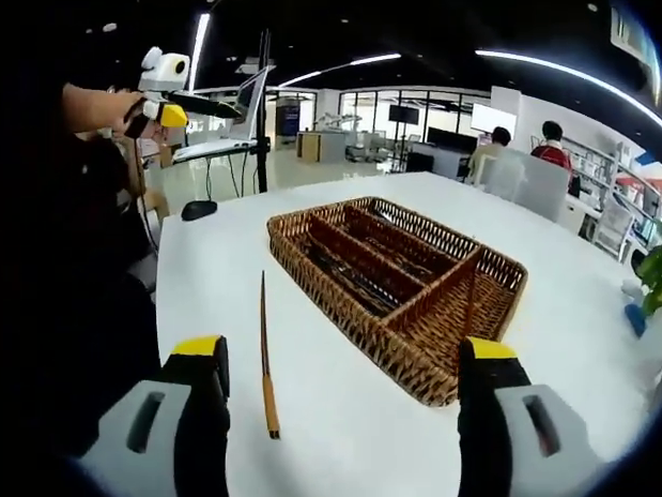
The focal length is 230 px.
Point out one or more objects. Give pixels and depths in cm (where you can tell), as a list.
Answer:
- wicker tray (435,360)
- white tabletop (585,312)
- lone utensil (265,355): 20.3 cm

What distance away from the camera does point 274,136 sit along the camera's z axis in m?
5.646

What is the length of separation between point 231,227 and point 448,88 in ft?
19.591

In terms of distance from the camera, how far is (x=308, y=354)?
0.210m

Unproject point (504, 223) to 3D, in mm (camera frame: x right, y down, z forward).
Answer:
(516, -70, 525)

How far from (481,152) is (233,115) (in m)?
2.095

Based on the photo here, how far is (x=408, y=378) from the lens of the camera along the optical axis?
0.165m

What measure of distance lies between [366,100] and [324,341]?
20.970ft

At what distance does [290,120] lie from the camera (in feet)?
17.991

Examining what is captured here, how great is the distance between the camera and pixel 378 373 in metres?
0.190

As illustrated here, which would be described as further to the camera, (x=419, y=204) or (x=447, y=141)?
(x=447, y=141)

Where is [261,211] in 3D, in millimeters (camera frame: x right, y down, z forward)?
(-167, -88, 519)

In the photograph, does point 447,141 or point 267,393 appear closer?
point 267,393

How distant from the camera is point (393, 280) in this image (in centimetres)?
26.8

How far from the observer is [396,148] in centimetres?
479.7

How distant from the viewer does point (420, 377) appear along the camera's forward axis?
152 mm

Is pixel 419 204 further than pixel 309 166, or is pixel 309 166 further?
pixel 309 166

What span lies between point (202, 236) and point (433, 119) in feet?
19.025
